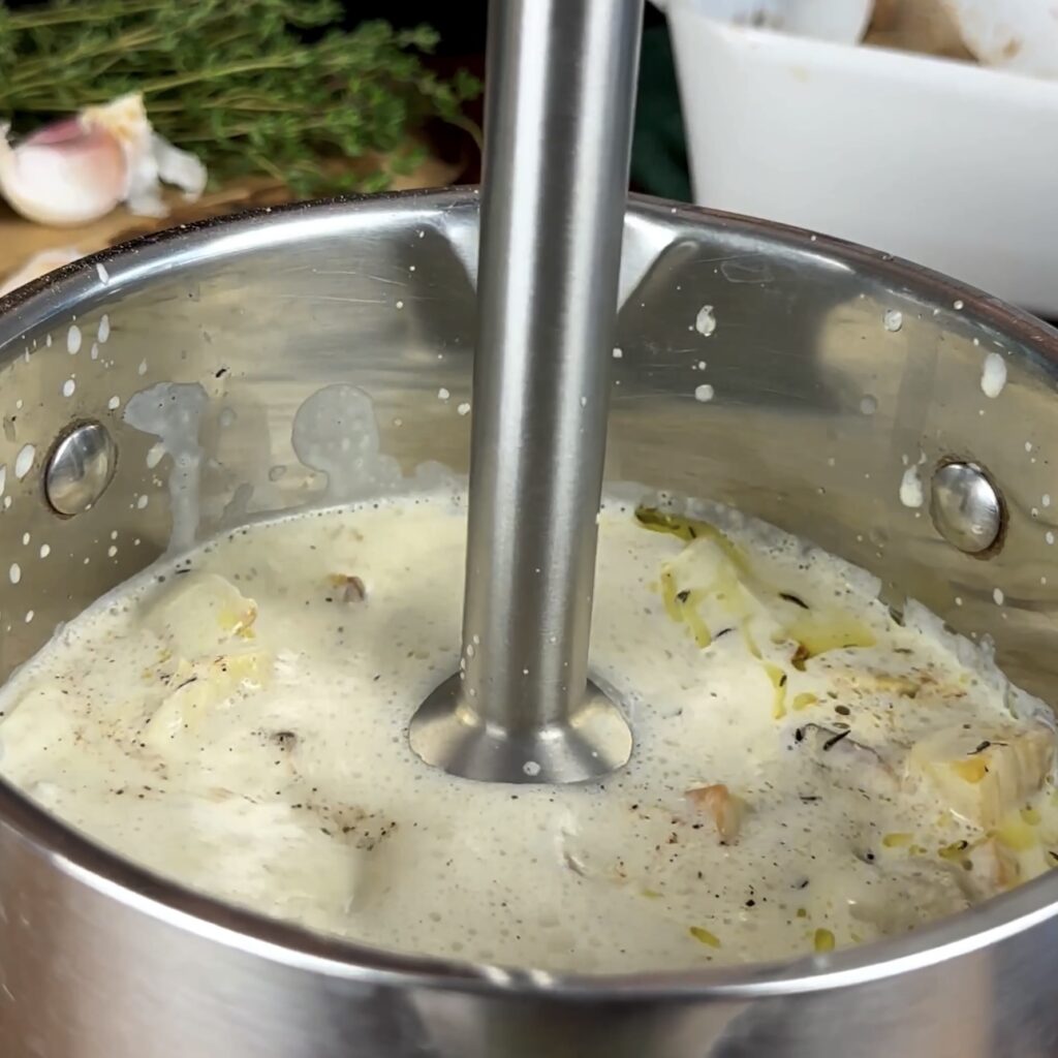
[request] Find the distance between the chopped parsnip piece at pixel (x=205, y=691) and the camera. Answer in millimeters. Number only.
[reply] 389
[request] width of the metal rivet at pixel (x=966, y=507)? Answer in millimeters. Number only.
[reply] 16
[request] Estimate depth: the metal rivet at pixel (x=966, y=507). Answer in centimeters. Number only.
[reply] 40.2
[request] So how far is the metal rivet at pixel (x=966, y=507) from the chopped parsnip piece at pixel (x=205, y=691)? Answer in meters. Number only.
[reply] 0.129
